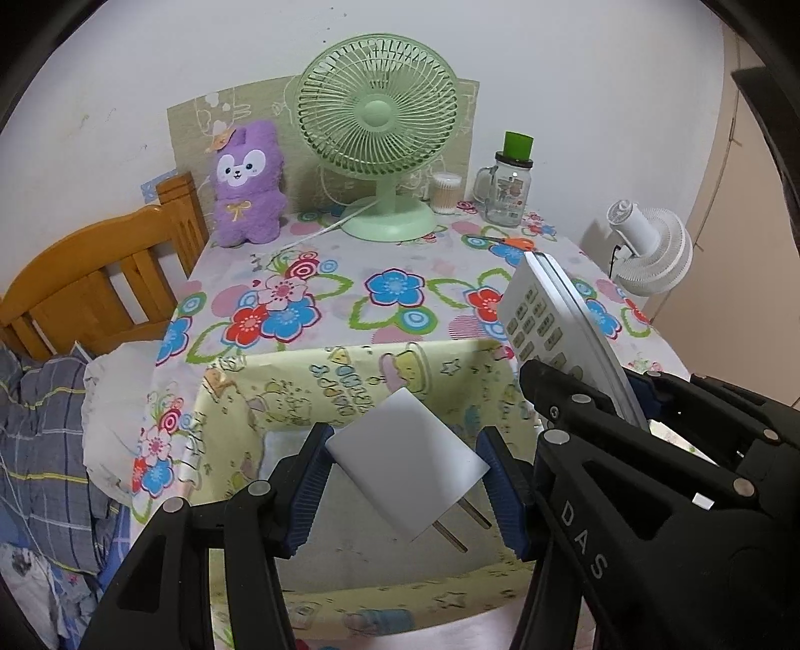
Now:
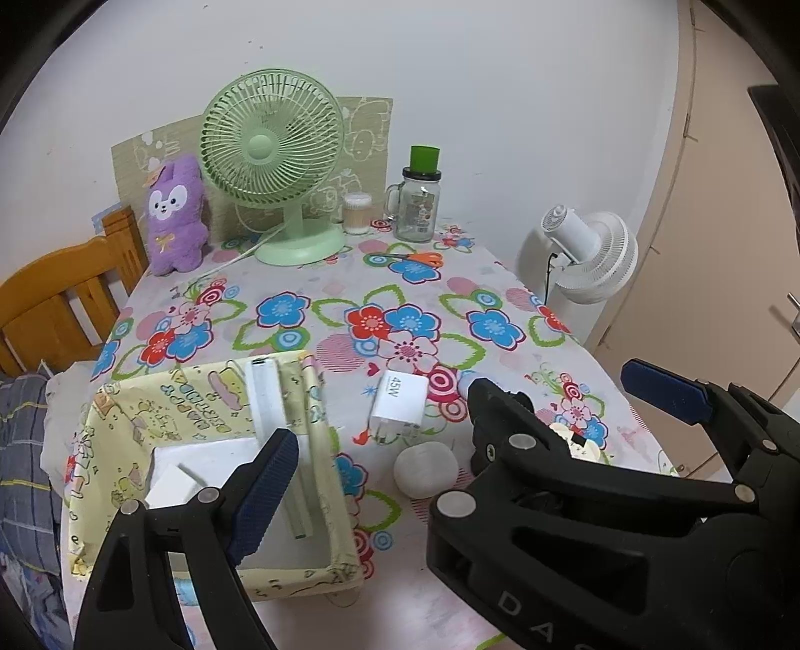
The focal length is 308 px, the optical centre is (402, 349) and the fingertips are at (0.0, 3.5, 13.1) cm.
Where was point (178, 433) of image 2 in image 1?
[309, 419]
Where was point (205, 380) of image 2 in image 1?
[375, 362]
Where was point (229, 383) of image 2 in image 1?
[404, 368]
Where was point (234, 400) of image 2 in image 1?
[401, 386]
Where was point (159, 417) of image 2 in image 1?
[291, 400]
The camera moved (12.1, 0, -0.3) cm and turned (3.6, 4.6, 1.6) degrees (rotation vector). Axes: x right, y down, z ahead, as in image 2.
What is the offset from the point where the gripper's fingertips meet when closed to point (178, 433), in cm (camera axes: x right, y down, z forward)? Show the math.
In image 1: (309, 419)
Lens distortion: too large to triangulate
Depth by eye ≈ 21.0 cm
Right of the camera ≈ -19.7 cm
Down from the camera ≈ 7.4 cm
From the fingertips = (right, down, depth) − fingertips = (-19.7, 7.4, 21.0) − (0.0, 3.5, 13.1) = (-19.7, 3.9, 7.9) cm
Would the fingertips close on that exact spot? no
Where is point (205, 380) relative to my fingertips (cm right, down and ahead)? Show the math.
In image 1: (375, 362)
Lens distortion: too large to triangulate
Depth by eye ≈ 19.2 cm
Right of the camera ≈ -14.5 cm
Down from the camera ≈ 2.3 cm
From the fingertips = (right, down, depth) − fingertips = (-14.5, 2.3, 19.2) − (0.0, 3.5, 13.1) = (-14.5, -1.2, 6.1) cm
Would the fingertips close on that exact spot? no
